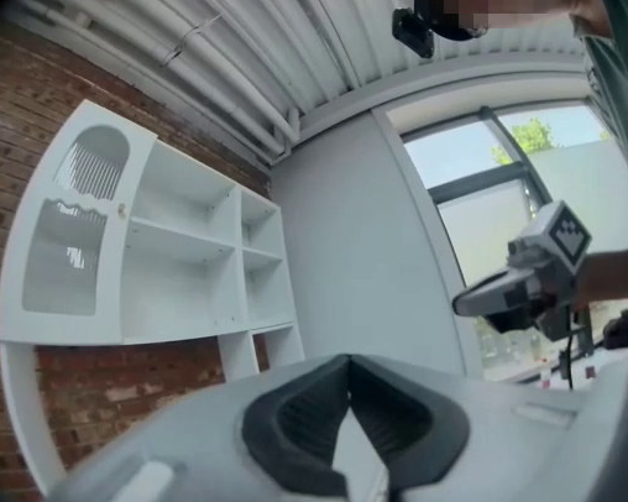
The estimated depth of point column 397, row 207 from the camera is 1.1 metres.
The distance of point column 288, row 263 from point column 219, row 254 is about 0.7 metres.
The difference in camera distance, point column 385, row 116 minus point column 219, row 254, is 0.5 metres.
